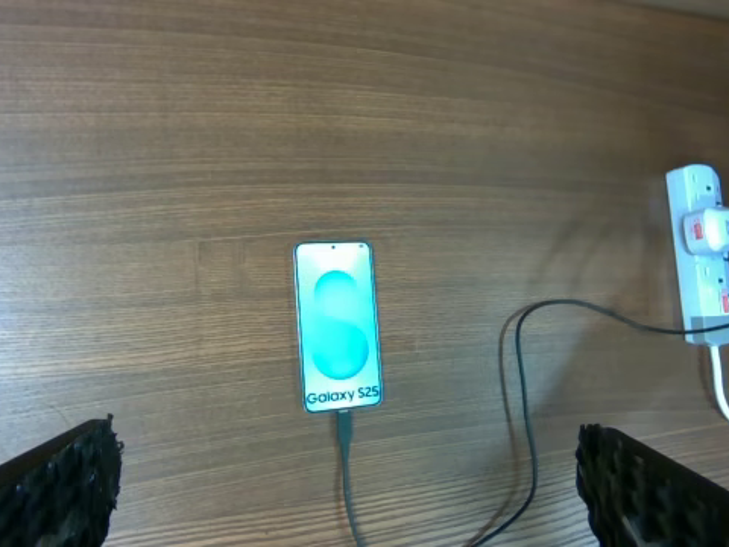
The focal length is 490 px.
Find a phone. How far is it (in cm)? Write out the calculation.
Pixel: (342, 374)
Edges: (333, 242), (343, 408)
Apparent size = √((343 − 333)² + (408 − 242)²) = 166 px
Actual size ≈ 14.4 cm
Depth = focal length × actual size ÷ apparent size = 490 × 14.4 ÷ 166 = 42.5 cm
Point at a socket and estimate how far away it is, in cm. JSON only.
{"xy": [706, 283], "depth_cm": 54.7}
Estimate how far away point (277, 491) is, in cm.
40.6
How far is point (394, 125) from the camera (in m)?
0.48
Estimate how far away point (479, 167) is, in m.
0.50
